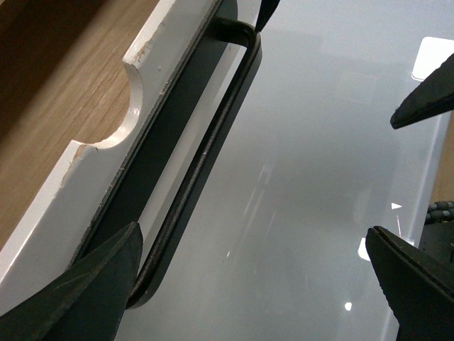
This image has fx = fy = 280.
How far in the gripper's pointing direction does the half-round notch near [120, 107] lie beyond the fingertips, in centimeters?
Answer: ~11.9 cm
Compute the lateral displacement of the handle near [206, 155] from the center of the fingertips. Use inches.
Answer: 0.7 in left
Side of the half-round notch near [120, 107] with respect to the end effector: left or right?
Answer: left
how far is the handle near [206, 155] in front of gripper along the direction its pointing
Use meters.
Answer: ~0.041 m
